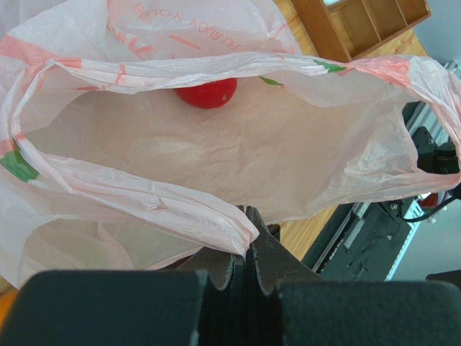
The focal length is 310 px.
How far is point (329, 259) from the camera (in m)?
0.479
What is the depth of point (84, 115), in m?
0.311
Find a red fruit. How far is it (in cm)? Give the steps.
Location: (207, 96)
Edges: (183, 100), (235, 90)
Span in the image = sqrt((235 - 183)^2 + (100 - 90)^2) = 53 px
Actual span ≈ 6.1 cm
Distance = focal length * actual span / span in the image = 310 * 6.1 / 53 = 35.7 cm
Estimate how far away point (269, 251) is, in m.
0.092
